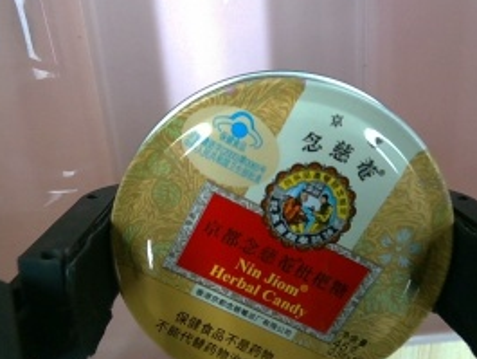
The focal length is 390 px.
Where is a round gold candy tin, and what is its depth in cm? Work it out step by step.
Location: (281, 231)
Edge pixels: (112, 231), (450, 231)
Size in pixels = 450 − 112 = 338 px
Physical size ≈ 6.3 cm
Distance from the camera = focal length × physical size / size in pixels = 390 × 6.3 / 338 = 7.3 cm
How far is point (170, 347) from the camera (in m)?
0.080
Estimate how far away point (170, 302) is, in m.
0.077
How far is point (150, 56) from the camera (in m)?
0.203
